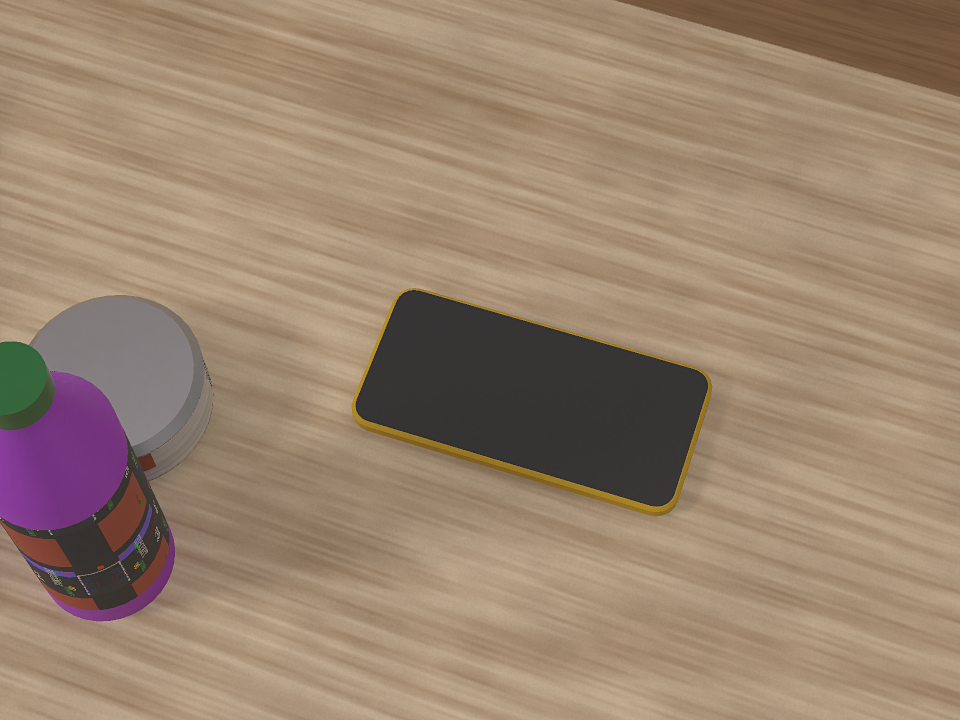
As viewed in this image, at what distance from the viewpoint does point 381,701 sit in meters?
0.83

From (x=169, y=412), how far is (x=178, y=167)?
15.5 centimetres

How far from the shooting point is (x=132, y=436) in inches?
33.36

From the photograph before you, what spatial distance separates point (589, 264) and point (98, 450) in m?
0.28

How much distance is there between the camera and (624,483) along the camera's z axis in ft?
2.82

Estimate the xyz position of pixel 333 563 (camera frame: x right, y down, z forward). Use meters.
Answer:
(-0.065, 0.091, 0.855)

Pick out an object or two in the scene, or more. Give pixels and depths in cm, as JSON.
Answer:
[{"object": "bottle", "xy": [77, 492], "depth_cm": 73.3}]

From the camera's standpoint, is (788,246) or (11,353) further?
(788,246)

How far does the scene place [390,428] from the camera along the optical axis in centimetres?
87.5

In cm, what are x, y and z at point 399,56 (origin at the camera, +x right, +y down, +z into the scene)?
(-4.1, -15.5, 97.7)

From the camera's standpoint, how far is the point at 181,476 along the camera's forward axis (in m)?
0.88

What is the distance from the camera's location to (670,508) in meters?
0.86

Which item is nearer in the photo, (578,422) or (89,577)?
(89,577)

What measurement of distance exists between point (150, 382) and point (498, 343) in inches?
6.32

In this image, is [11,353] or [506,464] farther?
[506,464]

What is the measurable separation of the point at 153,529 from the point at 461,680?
14.7 centimetres

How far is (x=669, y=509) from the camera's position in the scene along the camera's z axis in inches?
33.71

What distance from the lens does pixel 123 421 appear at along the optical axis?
85.1 centimetres
